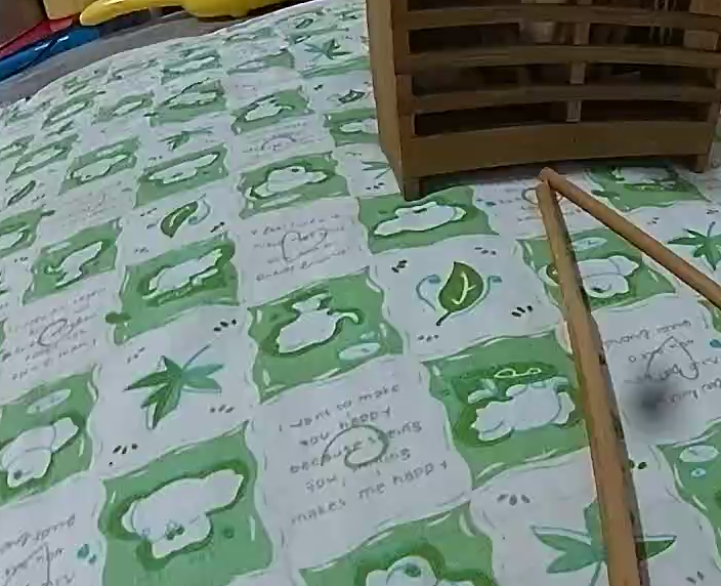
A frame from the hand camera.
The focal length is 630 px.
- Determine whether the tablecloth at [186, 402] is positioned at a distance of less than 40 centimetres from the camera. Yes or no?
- Yes
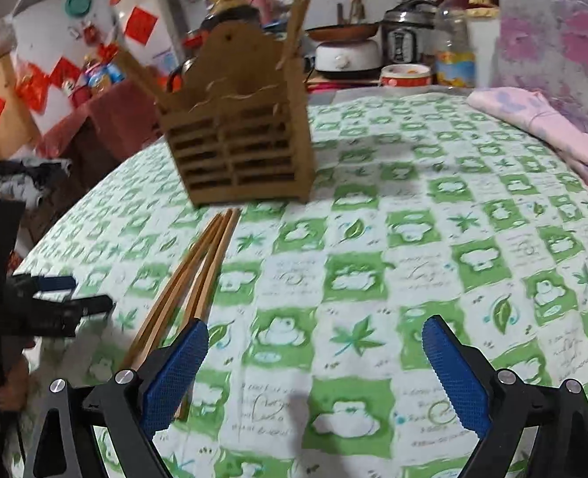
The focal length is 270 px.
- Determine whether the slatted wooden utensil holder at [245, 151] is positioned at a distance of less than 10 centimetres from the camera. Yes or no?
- No
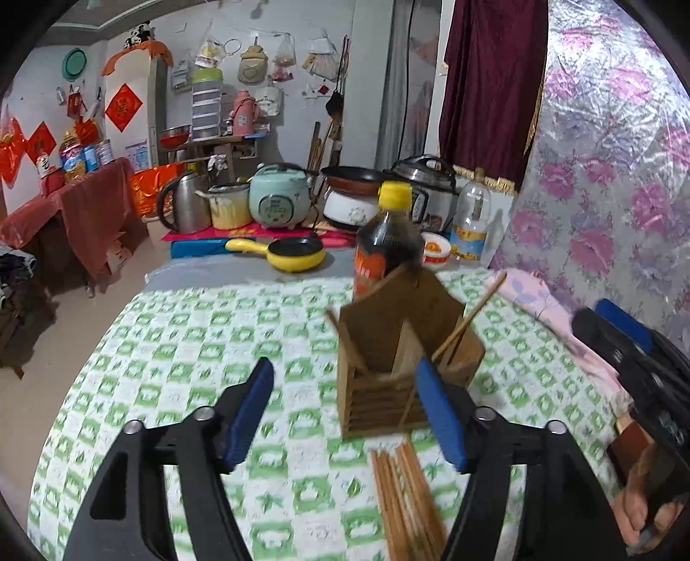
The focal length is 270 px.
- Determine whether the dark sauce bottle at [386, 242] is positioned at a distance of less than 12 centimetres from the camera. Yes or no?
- No
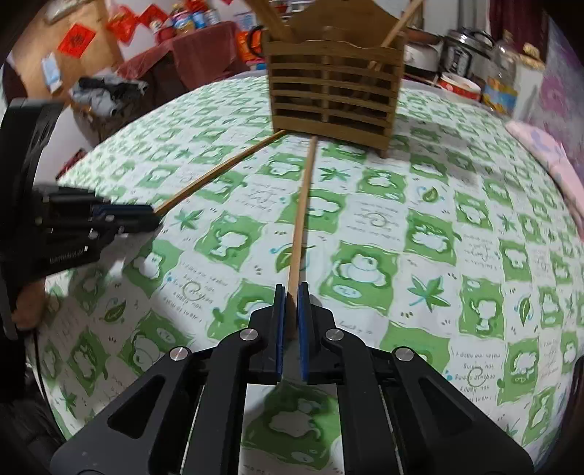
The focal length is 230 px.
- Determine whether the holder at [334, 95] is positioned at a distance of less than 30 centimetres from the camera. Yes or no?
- Yes
